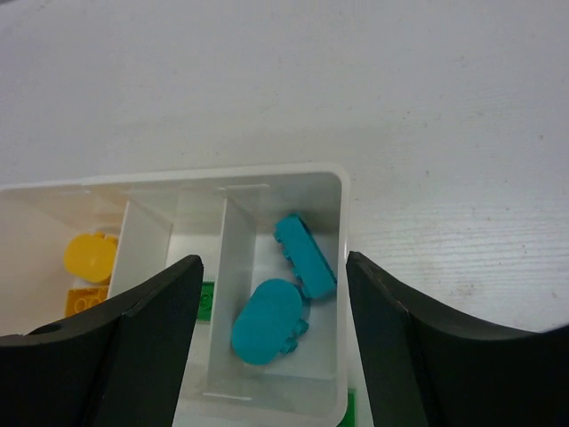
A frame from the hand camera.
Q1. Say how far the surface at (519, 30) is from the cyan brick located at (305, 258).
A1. Roughly 11 in

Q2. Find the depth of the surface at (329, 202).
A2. Roughly 10 in

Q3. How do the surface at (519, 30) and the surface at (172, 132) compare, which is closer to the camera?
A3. The surface at (519, 30)

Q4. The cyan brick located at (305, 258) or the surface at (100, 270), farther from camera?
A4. The surface at (100, 270)

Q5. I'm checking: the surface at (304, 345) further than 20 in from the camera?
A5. Nope

